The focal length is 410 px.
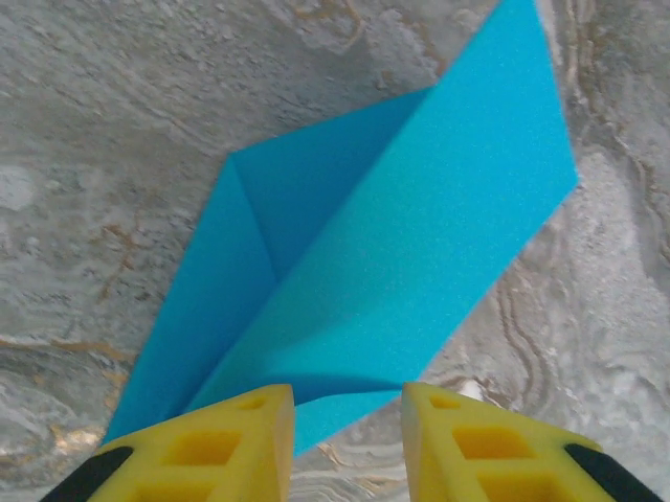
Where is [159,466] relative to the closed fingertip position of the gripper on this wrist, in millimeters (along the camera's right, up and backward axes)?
(-27, 4, 34)

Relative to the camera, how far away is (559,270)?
0.640ft

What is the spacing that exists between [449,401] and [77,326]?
0.093m

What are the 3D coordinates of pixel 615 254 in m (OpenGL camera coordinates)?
(0.145, -0.002, -0.215)

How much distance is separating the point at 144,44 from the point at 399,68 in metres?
0.076

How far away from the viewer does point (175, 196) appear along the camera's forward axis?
0.110 metres

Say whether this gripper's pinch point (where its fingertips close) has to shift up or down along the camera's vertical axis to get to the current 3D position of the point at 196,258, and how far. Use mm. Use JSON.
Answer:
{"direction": "up", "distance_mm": 33}

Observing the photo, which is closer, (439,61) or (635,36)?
(439,61)

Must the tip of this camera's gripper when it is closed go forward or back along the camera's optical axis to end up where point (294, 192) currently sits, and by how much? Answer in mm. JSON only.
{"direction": "forward", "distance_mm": 26}

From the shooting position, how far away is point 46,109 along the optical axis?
0.094m

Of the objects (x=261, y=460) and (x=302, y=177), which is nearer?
(x=261, y=460)

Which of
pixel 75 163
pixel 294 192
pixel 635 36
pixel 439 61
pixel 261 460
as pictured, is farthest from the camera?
pixel 635 36

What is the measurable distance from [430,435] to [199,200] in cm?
8.4

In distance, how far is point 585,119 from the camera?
18.3 centimetres

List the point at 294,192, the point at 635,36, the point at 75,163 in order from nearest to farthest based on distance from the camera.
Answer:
1. the point at 75,163
2. the point at 294,192
3. the point at 635,36

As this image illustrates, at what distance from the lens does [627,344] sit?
23.9 cm

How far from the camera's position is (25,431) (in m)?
0.104

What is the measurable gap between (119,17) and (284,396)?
0.096 metres

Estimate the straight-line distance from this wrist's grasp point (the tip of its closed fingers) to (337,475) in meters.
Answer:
0.080

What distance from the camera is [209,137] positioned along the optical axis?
11.1 centimetres

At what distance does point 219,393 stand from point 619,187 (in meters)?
0.211

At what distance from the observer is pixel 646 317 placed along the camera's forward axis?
0.244m

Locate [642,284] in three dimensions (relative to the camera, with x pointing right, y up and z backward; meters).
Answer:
(0.174, -0.019, -0.234)

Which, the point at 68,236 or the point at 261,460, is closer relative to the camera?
the point at 261,460

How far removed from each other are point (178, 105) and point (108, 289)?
5.2cm

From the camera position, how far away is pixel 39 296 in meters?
0.100

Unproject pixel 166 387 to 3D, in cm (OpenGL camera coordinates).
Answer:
(-4.8, -3.8, -11.4)
